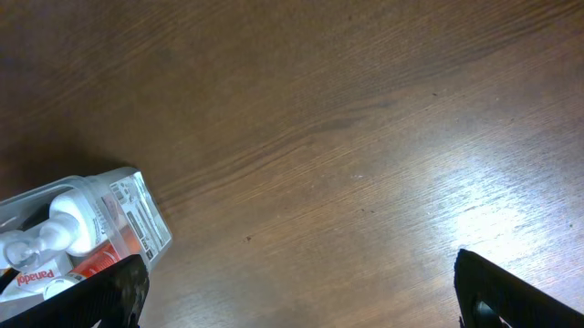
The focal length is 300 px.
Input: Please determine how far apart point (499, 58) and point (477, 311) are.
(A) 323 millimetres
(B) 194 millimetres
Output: A
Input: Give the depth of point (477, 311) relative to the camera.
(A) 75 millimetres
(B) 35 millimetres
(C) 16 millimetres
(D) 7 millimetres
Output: A
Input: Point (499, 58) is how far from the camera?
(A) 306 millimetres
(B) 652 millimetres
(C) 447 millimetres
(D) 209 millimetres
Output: A
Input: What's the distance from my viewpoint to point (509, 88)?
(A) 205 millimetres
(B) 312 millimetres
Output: B
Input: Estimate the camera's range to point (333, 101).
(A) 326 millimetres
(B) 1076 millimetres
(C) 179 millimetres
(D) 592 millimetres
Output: A
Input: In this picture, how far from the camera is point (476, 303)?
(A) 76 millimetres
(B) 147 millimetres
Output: A
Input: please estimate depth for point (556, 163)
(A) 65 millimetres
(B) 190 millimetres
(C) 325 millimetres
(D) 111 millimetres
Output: C
